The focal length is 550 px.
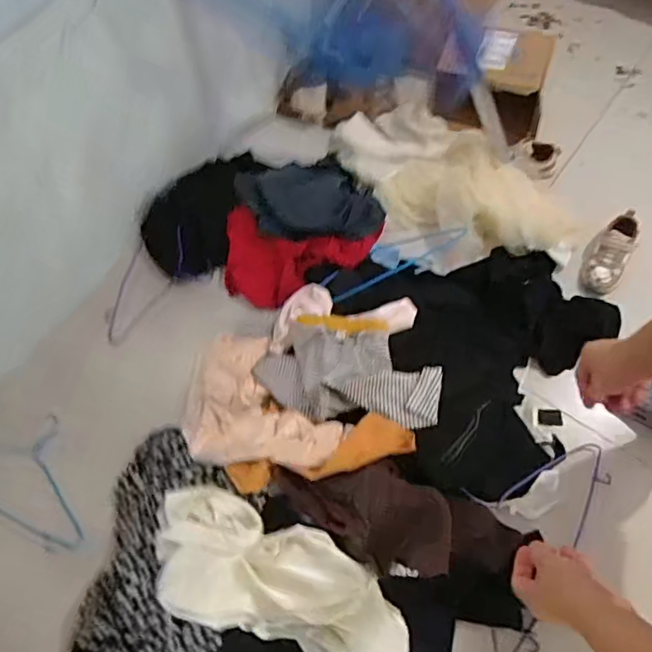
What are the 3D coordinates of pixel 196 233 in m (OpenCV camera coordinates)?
(-0.310, -0.223, 1.320)

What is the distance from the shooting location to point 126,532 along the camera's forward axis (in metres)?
1.103

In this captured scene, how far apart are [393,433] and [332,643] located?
379 mm

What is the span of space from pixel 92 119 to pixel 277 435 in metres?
0.779

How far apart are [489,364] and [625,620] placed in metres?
0.745

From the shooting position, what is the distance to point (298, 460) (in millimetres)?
1057

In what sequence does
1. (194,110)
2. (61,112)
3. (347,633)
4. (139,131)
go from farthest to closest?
1. (194,110)
2. (139,131)
3. (61,112)
4. (347,633)

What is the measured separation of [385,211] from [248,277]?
0.376 metres

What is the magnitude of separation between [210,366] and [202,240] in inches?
12.56

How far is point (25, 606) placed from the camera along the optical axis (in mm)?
1362

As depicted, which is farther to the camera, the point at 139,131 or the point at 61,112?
the point at 139,131

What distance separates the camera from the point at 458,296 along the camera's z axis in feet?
4.018

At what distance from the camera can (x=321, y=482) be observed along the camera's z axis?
3.485 feet

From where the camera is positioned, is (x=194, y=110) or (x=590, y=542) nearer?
(x=590, y=542)

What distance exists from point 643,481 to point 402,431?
19.00 inches

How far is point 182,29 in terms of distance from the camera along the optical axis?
1.217m

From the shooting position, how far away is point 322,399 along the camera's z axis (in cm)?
106.6

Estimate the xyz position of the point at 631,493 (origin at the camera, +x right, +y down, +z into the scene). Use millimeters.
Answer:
(589, 321, 1082)

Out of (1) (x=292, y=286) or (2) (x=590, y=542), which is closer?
(2) (x=590, y=542)

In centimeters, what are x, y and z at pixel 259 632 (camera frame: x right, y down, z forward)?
(-11.6, 53.8, 100.3)

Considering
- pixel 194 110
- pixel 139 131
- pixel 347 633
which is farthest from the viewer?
pixel 194 110

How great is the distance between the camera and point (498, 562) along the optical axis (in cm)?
100.0

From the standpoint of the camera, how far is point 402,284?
1213 millimetres
